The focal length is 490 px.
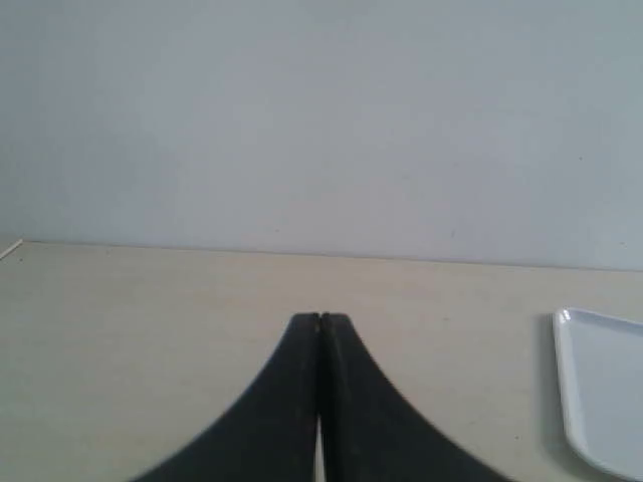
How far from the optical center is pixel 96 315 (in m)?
0.538

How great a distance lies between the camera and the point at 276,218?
69.7 centimetres

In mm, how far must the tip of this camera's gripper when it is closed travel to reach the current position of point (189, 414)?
338

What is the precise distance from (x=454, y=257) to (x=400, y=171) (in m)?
0.161

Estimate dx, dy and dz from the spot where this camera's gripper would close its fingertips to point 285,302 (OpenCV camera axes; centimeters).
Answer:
(-4.1, 6.8, 47.1)

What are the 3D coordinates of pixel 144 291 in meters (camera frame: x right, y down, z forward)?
(-0.209, 0.087, 0.592)

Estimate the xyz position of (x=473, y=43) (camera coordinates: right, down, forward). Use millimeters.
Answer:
(183, -208, 591)

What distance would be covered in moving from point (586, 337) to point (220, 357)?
16.04 inches

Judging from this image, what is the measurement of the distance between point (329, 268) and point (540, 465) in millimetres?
357

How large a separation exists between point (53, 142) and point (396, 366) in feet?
1.693

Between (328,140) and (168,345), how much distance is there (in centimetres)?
31.7

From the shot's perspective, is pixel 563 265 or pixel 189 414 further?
pixel 563 265

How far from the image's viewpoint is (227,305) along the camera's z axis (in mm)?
574

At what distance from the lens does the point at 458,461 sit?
0.207 feet

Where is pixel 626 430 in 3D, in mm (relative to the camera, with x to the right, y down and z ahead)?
(267, 184, 432)

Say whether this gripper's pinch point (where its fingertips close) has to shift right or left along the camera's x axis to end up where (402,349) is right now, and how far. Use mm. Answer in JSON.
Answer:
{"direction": "right", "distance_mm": 85}

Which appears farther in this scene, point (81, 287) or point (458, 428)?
point (81, 287)

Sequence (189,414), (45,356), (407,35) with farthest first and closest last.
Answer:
(407,35)
(45,356)
(189,414)

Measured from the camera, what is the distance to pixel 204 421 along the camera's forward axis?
40.6 cm

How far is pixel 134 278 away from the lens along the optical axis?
62.0cm

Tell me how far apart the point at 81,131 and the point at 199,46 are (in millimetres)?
194

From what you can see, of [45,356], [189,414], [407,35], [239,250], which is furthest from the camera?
[239,250]

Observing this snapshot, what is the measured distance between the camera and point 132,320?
1.754 ft

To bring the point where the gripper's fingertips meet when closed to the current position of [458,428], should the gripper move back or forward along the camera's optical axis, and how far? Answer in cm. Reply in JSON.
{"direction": "forward", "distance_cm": 29.9}

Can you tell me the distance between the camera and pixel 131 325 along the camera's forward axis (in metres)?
0.524

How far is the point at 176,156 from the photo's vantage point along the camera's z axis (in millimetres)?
658

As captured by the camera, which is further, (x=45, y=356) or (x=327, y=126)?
(x=327, y=126)
